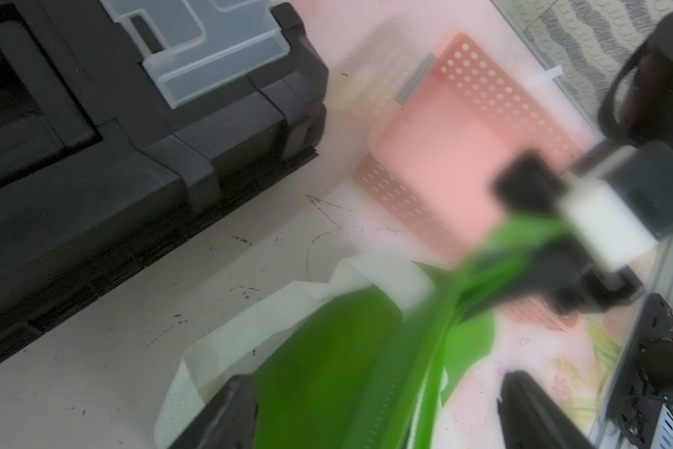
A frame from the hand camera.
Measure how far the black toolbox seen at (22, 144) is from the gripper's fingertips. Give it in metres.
From the end effector fingertips to the black toolbox seen at (22, 144) it is 0.191 meters.
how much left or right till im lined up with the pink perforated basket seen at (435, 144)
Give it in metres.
Compared with the fingertips, the pink perforated basket seen at (435, 144) sits off to the side by 0.073 meters right.
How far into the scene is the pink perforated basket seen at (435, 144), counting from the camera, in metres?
The pink perforated basket seen at (435, 144) sits 0.491 meters from the camera.
